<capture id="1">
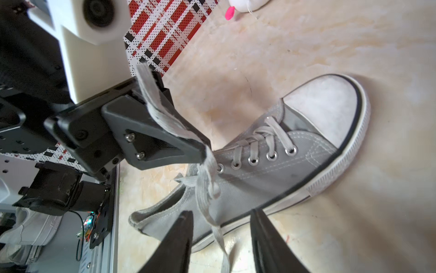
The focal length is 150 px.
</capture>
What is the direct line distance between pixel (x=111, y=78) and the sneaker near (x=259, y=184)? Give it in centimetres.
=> 15.8
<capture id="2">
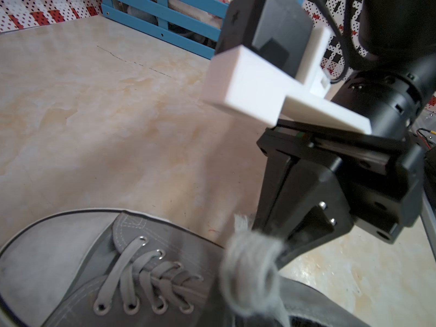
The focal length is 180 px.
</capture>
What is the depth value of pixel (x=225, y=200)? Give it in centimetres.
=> 21.4
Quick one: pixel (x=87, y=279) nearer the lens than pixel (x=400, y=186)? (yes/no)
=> no
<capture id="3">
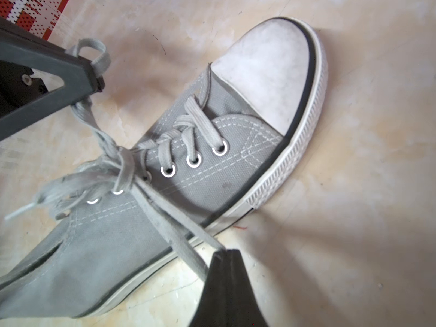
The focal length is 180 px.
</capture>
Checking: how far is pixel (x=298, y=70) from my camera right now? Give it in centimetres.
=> 9.4
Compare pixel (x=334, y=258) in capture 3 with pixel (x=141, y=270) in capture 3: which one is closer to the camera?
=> pixel (x=334, y=258) in capture 3
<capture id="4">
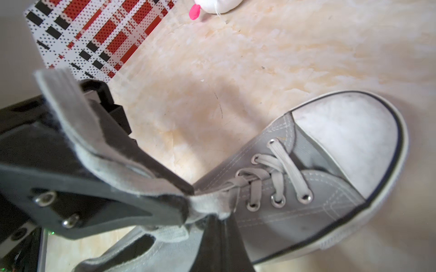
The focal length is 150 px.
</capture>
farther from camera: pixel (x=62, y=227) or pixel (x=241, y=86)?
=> pixel (x=241, y=86)
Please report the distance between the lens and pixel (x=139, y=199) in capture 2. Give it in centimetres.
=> 19.8
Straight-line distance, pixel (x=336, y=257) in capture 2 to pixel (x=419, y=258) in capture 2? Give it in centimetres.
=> 12.4
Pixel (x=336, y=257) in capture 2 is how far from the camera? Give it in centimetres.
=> 19.7
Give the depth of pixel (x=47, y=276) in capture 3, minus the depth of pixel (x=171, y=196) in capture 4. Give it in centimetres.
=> 4.7
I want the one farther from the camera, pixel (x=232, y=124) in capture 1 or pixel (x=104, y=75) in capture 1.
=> pixel (x=232, y=124) in capture 1
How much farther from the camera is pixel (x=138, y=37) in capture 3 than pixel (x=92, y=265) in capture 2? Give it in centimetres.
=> 11.8
